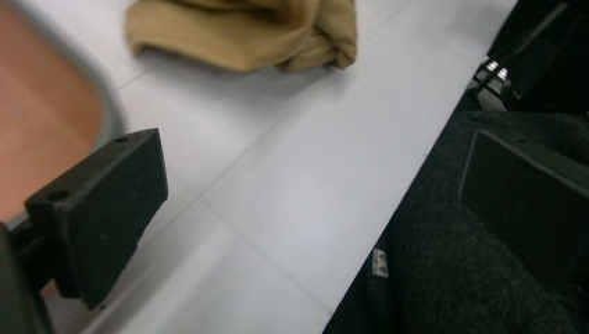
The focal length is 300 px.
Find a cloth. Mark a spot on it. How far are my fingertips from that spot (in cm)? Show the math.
Where the fingertips would meet: at (307, 154), depth ≈ 10.8 cm
Cloth: at (243, 35), depth ≈ 20.5 cm
Ahead = object depth - fingertip depth = 20.5 - 10.8 = 9.7 cm
Right of the fingertips ≈ -3.9 cm
Down from the fingertips ≈ -8.5 cm
Straight-line distance = √(ahead² + right² + down²) = √(9.7² + (-3.9)² + (-8.5)²) = 13.5 cm
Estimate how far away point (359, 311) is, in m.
0.236
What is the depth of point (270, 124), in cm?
22.6
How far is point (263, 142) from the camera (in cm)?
21.8
